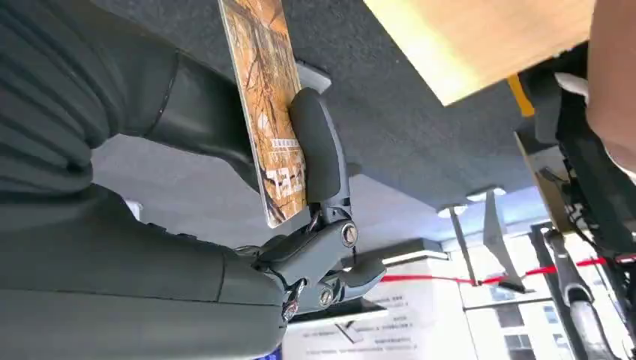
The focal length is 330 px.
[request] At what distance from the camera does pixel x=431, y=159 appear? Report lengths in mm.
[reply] 2337 millimetres.
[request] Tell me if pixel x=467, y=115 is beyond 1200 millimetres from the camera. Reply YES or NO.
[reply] YES
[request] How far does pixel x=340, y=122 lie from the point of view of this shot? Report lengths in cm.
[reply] Close to 173.5 centimetres.
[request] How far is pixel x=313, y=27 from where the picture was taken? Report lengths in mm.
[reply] 1138 millimetres, roughly.
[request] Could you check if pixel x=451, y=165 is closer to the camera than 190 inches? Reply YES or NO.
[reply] YES
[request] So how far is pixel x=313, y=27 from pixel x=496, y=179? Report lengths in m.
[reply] Just about 2.479 metres.
